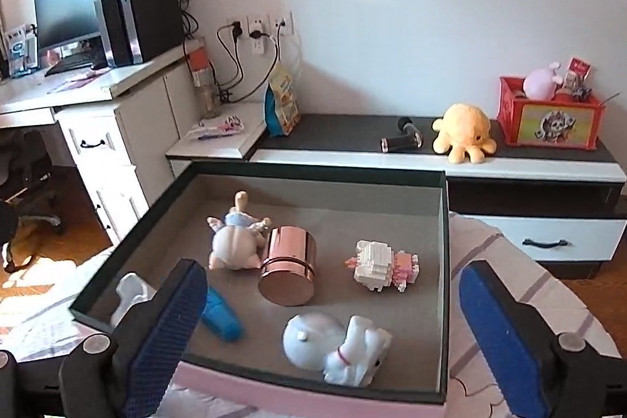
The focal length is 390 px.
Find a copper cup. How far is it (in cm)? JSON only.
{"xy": [288, 266], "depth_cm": 29.0}
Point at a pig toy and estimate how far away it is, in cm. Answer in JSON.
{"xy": [232, 238], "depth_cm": 33.0}
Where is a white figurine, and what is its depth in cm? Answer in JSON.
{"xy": [338, 347], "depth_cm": 22.8}
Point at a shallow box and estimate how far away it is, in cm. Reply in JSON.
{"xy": [442, 256], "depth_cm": 29.5}
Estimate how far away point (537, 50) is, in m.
1.151
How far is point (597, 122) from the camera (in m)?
1.015
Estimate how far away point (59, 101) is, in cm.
100.2
